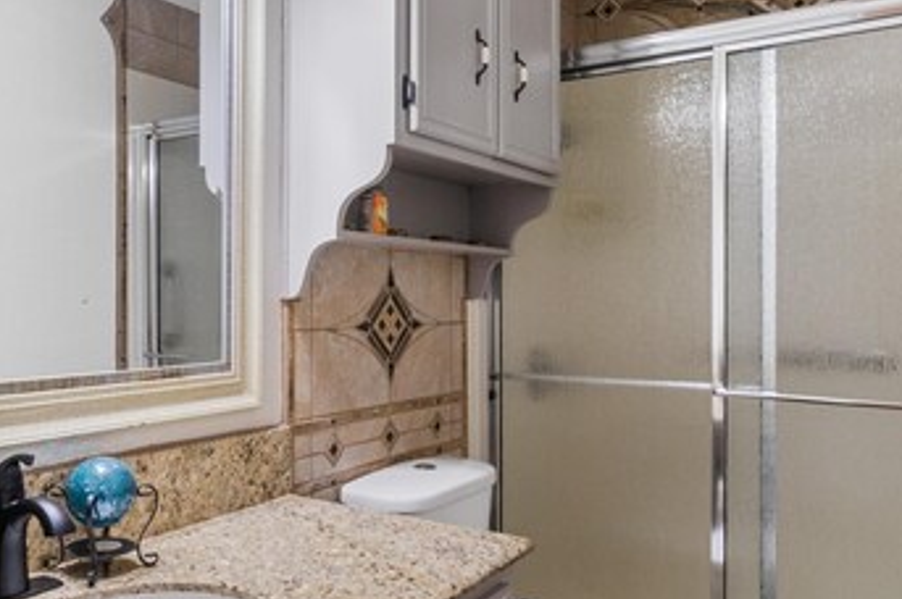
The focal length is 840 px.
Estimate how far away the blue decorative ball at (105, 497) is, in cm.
120.1
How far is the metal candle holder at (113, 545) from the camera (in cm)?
124.3
